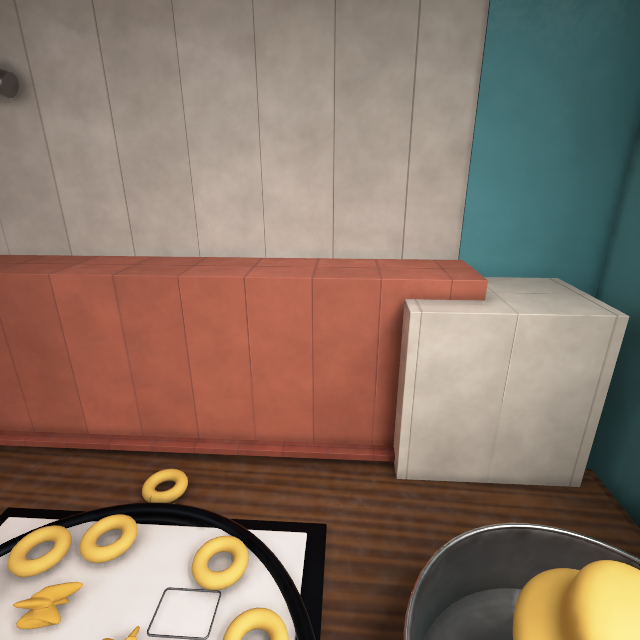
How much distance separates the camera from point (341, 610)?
2.932 feet

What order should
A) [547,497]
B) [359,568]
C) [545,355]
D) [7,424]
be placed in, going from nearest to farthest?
[359,568], [545,355], [547,497], [7,424]

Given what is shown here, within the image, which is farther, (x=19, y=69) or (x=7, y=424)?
(x=7, y=424)

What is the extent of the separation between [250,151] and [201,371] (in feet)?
2.48

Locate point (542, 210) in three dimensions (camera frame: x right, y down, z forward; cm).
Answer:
(75.4, -37.1, 136.2)

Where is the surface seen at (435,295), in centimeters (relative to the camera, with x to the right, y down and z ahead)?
(33.4, -7.1, 116.2)

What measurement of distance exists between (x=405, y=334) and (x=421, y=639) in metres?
0.69

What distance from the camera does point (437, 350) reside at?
3.622 feet

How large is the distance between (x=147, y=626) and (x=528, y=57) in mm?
1775

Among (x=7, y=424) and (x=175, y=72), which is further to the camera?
(x=7, y=424)

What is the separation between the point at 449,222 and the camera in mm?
1405

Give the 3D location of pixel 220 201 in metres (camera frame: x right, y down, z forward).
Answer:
(-0.354, -0.421, 1.430)

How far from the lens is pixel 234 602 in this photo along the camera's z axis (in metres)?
0.88

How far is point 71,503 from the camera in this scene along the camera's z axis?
1180 mm

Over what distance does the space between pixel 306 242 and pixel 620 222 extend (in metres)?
1.05

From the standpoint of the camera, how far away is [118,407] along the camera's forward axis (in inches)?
54.11

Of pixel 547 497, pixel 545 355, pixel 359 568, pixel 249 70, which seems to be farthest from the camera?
pixel 249 70

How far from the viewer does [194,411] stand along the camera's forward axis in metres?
1.36

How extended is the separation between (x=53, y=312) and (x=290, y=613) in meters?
1.09

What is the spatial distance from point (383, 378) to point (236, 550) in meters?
0.62

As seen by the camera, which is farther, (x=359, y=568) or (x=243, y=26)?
(x=243, y=26)

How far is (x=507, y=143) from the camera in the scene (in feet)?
4.25

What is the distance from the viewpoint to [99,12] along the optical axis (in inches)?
49.16
